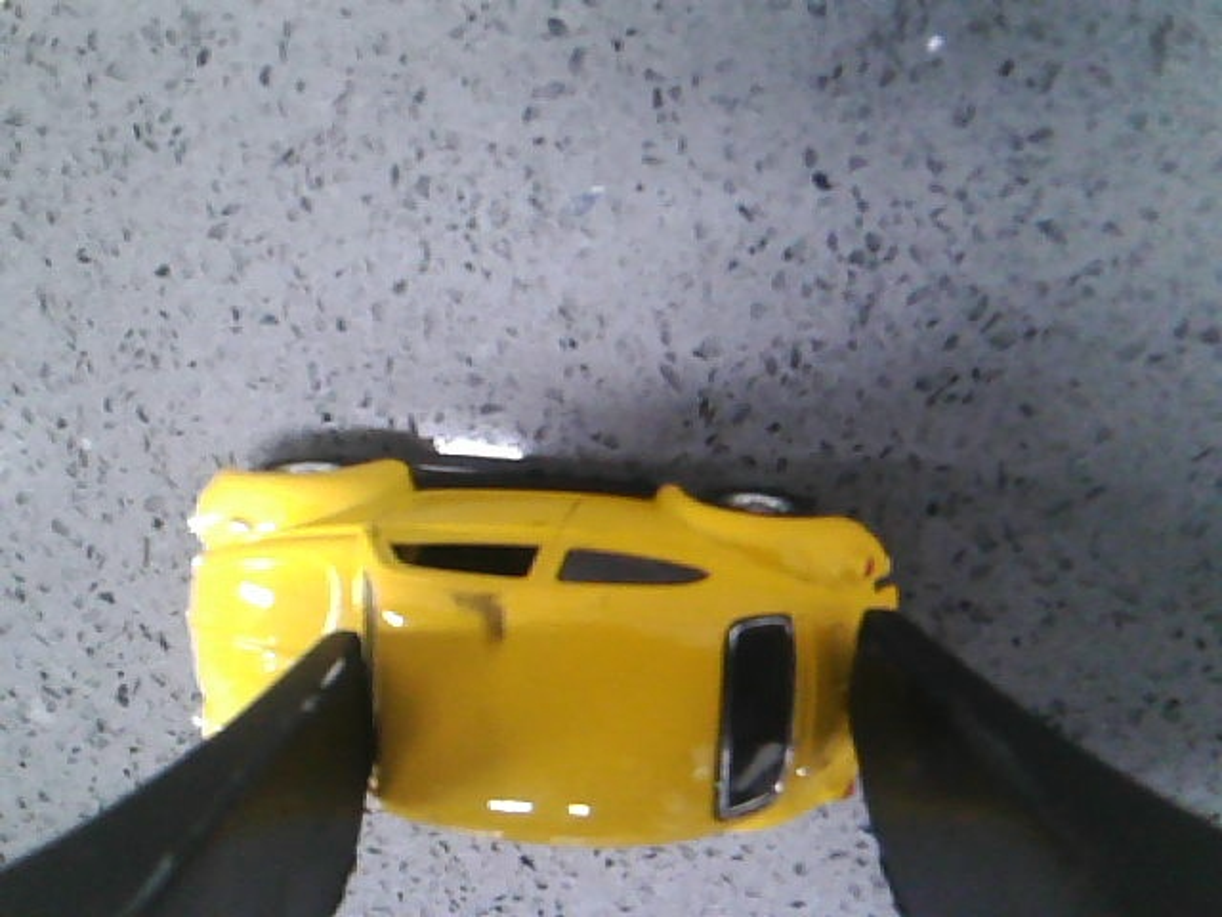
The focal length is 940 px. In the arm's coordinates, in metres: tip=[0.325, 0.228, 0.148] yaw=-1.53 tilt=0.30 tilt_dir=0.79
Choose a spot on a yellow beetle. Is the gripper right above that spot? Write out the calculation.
Yellow beetle: at (608, 669)
Spot straight below the gripper: (629, 694)
Error right in the picture ≈ -0.001 m
Error up in the picture ≈ 0.006 m
Picture right, in the arm's axes = (cos(yaw), sin(yaw)) = (cos(-1.53), sin(-1.53)) = (0.041, -0.999)
Picture up, in the arm's axes = (-sin(yaw), cos(yaw)) = (0.999, 0.041)
Move = error right × picture right + error up × picture up = -0.001 × (0.041, -0.999) + 0.006 × (0.999, 0.041) = (0.006, 0.001) m
New position = tip + move = (0.325, 0.228) + (0.006, 0.001) = (0.331, 0.229) m
Distance to move = √(0.006² + 0.001²) = 0.006 m
Lined up (within 0.02 m)? 0.006 < 0.02, so yes
